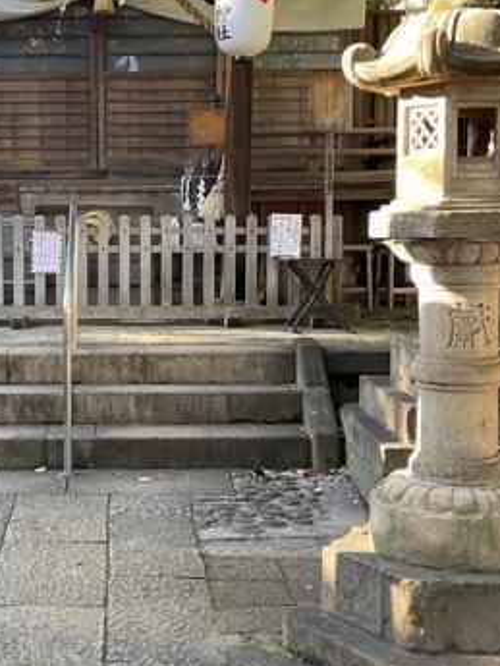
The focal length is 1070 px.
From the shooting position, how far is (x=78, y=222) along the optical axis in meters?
8.80

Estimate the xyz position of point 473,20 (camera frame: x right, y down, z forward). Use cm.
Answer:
(86, -122, 433)

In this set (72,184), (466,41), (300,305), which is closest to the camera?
(466,41)

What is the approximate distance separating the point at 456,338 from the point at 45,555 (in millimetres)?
2446

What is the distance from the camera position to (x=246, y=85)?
10397 mm

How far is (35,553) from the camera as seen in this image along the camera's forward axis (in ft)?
18.0

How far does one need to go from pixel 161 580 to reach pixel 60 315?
4610 millimetres

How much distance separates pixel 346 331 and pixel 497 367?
4.87 m

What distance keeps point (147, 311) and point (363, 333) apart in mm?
1843

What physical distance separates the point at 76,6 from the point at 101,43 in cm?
47

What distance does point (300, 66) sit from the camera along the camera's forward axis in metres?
11.8

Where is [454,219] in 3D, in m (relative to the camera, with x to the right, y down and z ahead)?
(0.76, -0.43, 4.20)

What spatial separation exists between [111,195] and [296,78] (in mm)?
2401

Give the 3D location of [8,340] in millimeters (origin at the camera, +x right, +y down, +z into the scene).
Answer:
(-1922, 61, 8385)

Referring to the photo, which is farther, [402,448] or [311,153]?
[311,153]

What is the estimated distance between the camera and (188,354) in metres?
8.05

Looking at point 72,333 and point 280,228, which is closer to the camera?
point 72,333

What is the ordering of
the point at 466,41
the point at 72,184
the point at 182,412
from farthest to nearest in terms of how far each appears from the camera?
the point at 72,184 → the point at 182,412 → the point at 466,41

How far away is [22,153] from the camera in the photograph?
453 inches

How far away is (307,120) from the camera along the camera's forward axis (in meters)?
11.9

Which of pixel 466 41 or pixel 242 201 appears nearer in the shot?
pixel 466 41

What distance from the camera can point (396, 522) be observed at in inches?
170

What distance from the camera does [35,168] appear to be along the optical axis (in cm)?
1148
